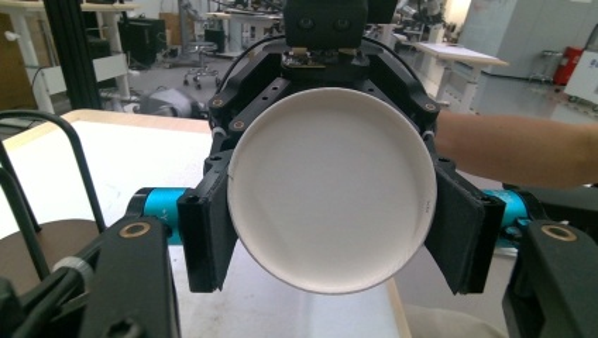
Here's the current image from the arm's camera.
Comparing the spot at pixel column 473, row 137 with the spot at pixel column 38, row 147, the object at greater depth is the spot at pixel column 38, row 147.
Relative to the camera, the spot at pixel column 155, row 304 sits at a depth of 4.7 cm.
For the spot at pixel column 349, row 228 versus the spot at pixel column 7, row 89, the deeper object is the spot at pixel column 7, row 89.
